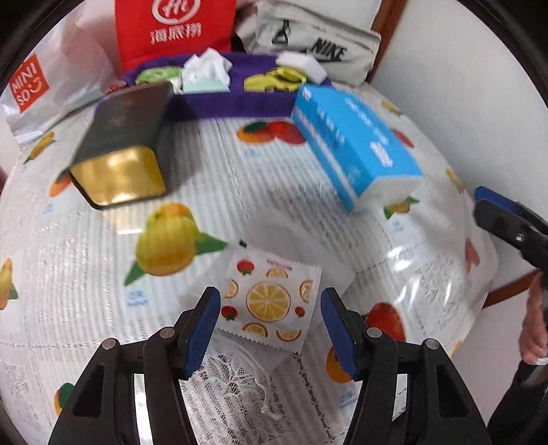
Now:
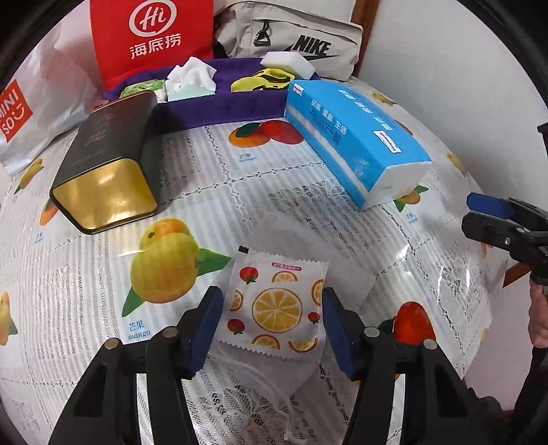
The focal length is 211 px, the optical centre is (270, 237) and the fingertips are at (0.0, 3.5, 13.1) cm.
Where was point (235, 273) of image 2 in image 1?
[233, 264]
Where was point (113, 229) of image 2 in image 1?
[122, 207]
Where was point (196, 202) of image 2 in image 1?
[201, 191]
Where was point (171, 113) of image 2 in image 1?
[185, 104]
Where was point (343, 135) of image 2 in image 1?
[341, 143]
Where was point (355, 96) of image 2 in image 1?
[359, 106]
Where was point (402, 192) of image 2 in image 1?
[392, 202]
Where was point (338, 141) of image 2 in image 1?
[336, 148]
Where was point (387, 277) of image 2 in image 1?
[365, 277]
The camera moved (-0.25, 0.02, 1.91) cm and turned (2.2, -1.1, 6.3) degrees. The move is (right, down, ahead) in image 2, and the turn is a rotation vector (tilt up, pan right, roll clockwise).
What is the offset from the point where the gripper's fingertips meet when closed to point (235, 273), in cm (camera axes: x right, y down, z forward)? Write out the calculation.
Same point in image 1: (233, 264)
Lens distortion: small
Corrected for the turn = (233, 264) rotated by (-2.2, 1.1, -6.3) degrees = (241, 276)
Disparity in x = 241 - 235 = 6 px, too small to triangulate
Depth ≈ 13.1 cm
Right of the camera = (x - centre x) × depth / focal length = (235 - 270) × 13.1 / 211 = -2.2 cm
Down from the camera = (y - centre y) × depth / focal length = (273 - 237) × 13.1 / 211 = 2.2 cm
From the fingertips = (right, down, depth) - fingertips = (-2.2, 2.2, 13.1) - (0.0, 3.5, 13.1) = (-2.2, -1.3, 0.0) cm
Is that point where the fingertips would close? maybe
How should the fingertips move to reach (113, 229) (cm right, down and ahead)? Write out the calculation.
Same point in image 1: (122, 207)
Lens distortion: too large to triangulate
Depth ≈ 13.7 cm
Right of the camera ≈ -12.9 cm
Down from the camera ≈ -0.7 cm
From the fingertips = (right, down, depth) - fingertips = (-12.9, -0.7, 13.7) - (0.0, 3.5, 13.1) = (-12.9, -4.2, 0.6) cm
Is that point where the fingertips would close? no
